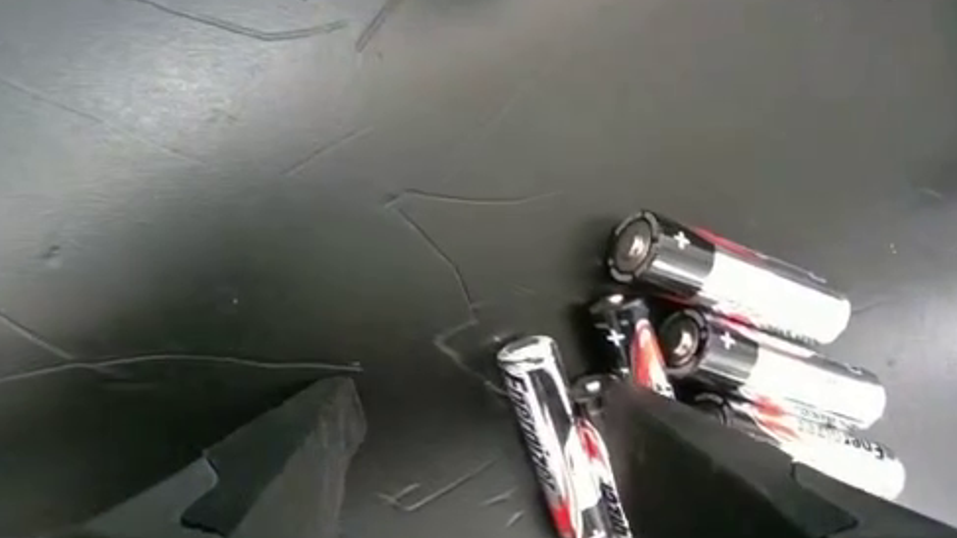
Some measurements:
Q1. Can I get the width of the dark battery @ <676, 260>? (Unit: inches) Reply in plain English.
A1. 0.5 inches, roughly.

Q2. depth of the dark battery @ <676, 260>
(Unit: inches) Reply in plain English.
A2. Close to 4.2 inches.

